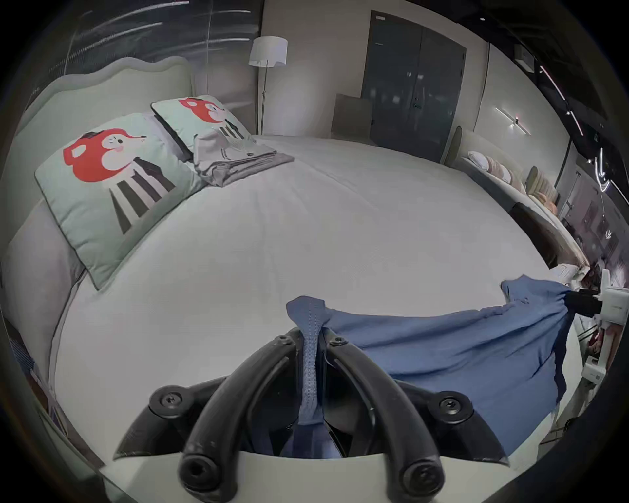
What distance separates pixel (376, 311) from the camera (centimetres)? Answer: I'd estimate 24.5cm.
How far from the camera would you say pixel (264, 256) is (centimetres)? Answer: Around 30.0cm.
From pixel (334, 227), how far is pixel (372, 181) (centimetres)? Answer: My estimate is 29.7cm.
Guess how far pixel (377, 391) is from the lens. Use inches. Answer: 2.1in.
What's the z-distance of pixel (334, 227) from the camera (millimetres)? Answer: Estimated at 368mm.
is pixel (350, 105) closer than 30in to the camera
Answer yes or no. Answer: No.
